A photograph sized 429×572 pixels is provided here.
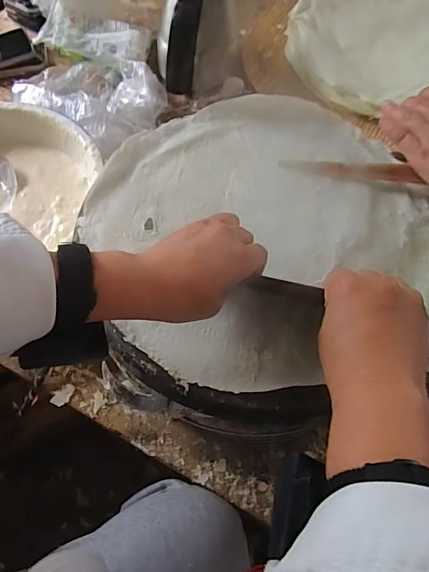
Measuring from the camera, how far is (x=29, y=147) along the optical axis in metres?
0.610

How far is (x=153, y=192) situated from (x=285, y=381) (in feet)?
0.800

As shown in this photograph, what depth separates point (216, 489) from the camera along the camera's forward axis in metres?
0.461

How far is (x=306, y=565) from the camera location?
0.205 meters

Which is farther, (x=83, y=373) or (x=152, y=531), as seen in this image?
(x=83, y=373)

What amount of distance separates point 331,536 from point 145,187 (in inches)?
14.91

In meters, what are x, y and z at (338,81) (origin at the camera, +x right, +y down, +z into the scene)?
(0.177, -0.301, 0.745)

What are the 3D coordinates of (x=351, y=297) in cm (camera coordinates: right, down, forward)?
(9.1, 1.3, 31.5)

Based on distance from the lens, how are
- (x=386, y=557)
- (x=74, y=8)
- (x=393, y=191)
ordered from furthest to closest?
1. (x=74, y=8)
2. (x=393, y=191)
3. (x=386, y=557)

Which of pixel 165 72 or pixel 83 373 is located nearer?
pixel 83 373

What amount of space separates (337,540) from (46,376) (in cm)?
40.2

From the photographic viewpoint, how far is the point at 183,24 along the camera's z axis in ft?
2.287

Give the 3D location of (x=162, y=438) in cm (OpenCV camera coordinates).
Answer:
(-6.5, 18.6, 48.2)

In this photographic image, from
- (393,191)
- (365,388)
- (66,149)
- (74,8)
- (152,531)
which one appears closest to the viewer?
(365,388)

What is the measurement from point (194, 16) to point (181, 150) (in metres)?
0.306

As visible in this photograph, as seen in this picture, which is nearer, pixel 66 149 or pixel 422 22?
pixel 66 149

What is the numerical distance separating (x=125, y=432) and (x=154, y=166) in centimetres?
31.1

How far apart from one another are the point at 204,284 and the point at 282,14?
747 mm

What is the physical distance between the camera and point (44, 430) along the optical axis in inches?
32.83

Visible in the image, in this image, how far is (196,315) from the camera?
0.333 metres

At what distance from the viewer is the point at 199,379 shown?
0.374 metres

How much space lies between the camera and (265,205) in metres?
0.468

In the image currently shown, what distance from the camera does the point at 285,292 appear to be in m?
0.354
